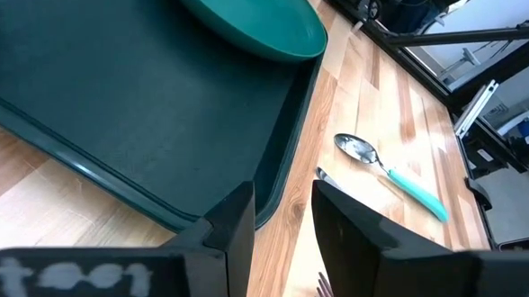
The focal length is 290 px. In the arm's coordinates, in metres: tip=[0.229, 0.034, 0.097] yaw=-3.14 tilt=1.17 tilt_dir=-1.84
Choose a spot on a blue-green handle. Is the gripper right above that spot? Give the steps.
Blue-green handle: pixel (425, 198)
Going straight down, the gripper lands at: (180, 276)
Error right in the image ≈ 0.305 m
Error up in the image ≈ 0.148 m
Image right, in the arm's axes = (cos(yaw), sin(yaw)) = (cos(-3.14), sin(-3.14)) = (-1.000, -0.002)
Image up, in the arm's axes = (-sin(yaw), cos(yaw)) = (0.002, -1.000)
Move = error right * image right + error up * image up = 0.305 * (-1.000, -0.002) + 0.148 * (0.002, -1.000) = (-0.305, -0.149) m
New position = tip + move = (0.229, 0.034) + (-0.305, -0.149) = (-0.076, -0.115) m
Distance to move = sqrt((-0.305)^2 + (-0.149)^2) = 0.339 m
Lined up (within 0.02 m)? 0.339 >= 0.02, so no
